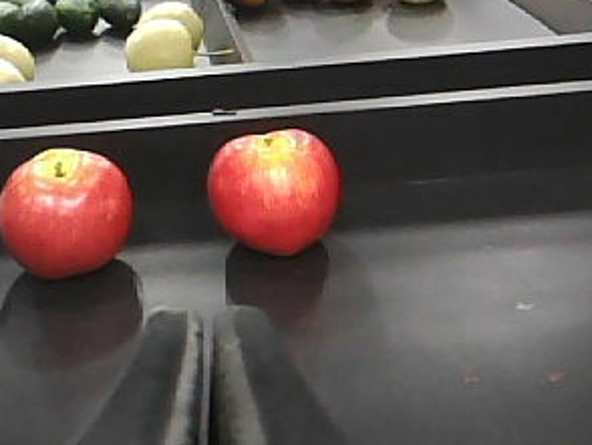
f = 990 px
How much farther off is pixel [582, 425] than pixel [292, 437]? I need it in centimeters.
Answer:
Approx. 46.9 centimeters.
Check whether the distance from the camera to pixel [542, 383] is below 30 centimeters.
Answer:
No.
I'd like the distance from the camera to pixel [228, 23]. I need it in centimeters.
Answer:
Approx. 115.7 centimeters.
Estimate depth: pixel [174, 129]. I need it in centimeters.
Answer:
Approx. 80.8 centimeters.
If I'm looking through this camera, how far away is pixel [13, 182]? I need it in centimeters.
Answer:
Approx. 70.7 centimeters.
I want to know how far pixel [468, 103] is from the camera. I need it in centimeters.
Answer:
Approx. 82.5 centimeters.
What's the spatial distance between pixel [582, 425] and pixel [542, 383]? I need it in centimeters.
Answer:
Approx. 4.0 centimeters.
